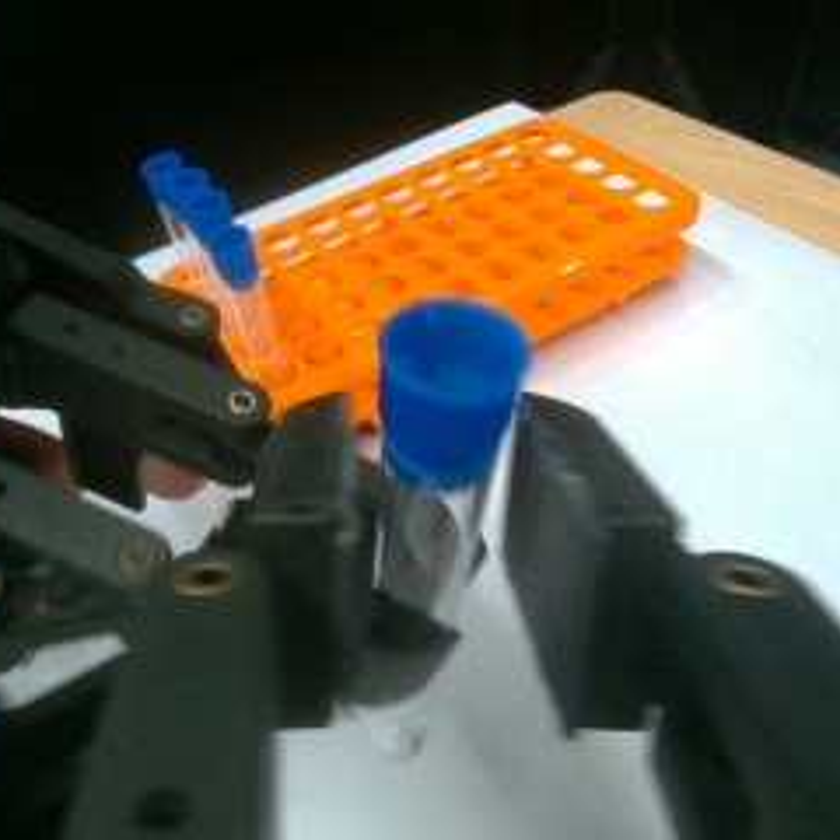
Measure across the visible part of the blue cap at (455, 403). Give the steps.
Physical size ≈ 2.3 cm
Endpoints: (455, 299), (455, 484)
Size in pixels = 484 − 299 = 185 px
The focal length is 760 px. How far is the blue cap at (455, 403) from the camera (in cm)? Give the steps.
Distance = focal length × physical size / size in pixels = 760 × 2.3 / 185 = 9.4 cm
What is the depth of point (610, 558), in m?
0.076
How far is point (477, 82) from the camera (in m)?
1.331
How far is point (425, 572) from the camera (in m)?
0.112
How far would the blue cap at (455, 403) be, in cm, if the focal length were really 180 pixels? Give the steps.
Distance = focal length × physical size / size in pixels = 180 × 2.3 / 185 = 2.2 cm
